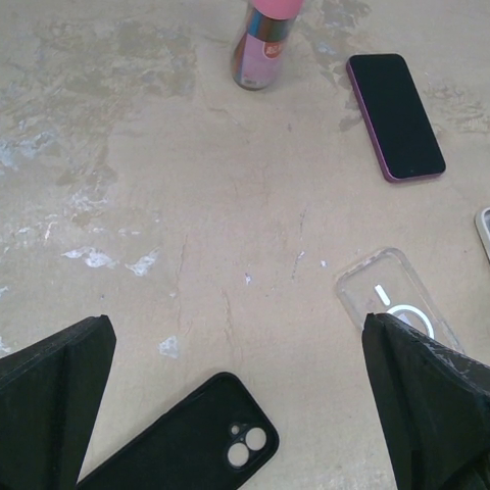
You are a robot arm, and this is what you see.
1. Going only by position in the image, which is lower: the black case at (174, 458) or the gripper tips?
The black case at (174, 458).
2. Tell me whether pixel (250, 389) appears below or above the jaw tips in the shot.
Below.
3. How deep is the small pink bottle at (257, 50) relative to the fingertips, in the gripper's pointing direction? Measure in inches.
11.7 in.
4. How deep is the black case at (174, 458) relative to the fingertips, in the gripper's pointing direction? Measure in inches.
0.8 in.
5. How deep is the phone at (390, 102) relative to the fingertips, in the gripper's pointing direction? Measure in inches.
13.2 in.
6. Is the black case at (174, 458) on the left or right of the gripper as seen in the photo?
Left.
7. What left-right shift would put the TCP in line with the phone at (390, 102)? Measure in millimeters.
140 mm right.
